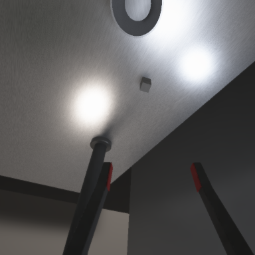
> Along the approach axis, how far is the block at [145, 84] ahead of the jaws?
27cm.
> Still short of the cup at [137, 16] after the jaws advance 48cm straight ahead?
No.
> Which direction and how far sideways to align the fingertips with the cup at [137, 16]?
2cm to the left.
